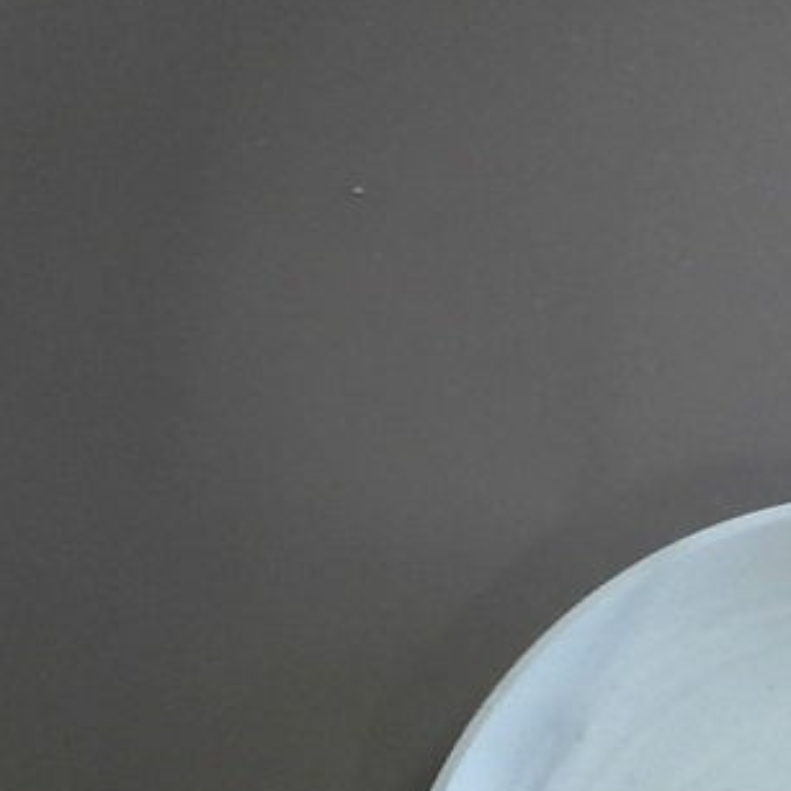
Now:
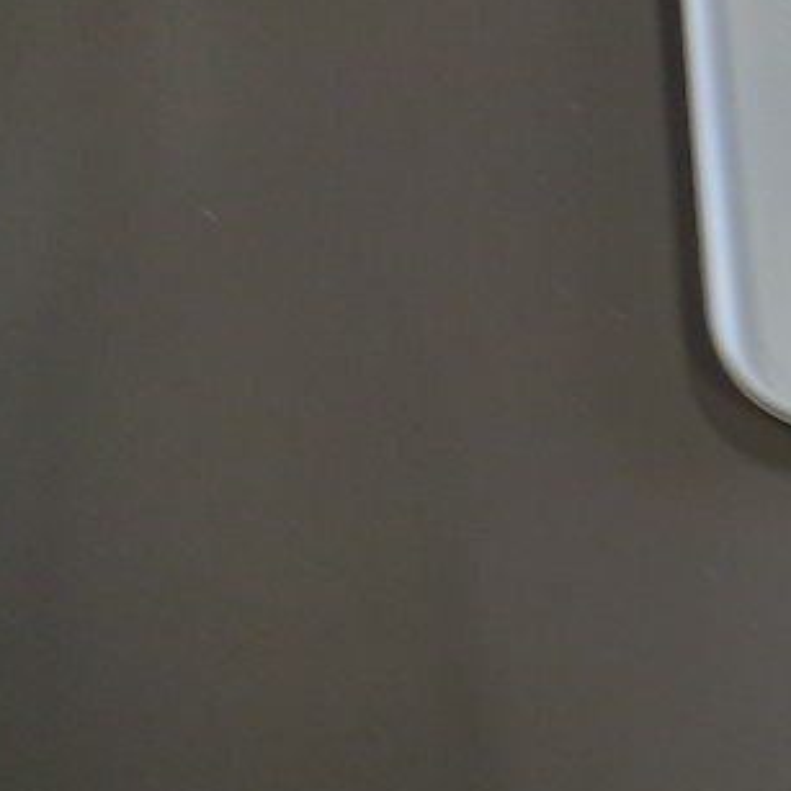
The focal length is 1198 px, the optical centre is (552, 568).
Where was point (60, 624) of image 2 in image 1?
out of view
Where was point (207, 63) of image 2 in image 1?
out of view
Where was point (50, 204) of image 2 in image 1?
out of view
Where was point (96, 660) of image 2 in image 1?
out of view
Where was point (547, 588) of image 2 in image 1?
out of view
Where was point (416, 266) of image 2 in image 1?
out of view
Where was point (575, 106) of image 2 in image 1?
out of view
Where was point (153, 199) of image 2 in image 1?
out of view
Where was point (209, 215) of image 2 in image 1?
out of view
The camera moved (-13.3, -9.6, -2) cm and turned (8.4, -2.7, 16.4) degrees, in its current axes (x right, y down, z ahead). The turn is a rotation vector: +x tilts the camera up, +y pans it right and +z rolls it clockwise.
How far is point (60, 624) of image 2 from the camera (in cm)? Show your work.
In image 1: out of view, so can't triangulate
Depth ≈ 33.8 cm
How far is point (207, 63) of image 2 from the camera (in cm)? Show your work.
In image 1: out of view, so can't triangulate
Depth ≈ 40.6 cm
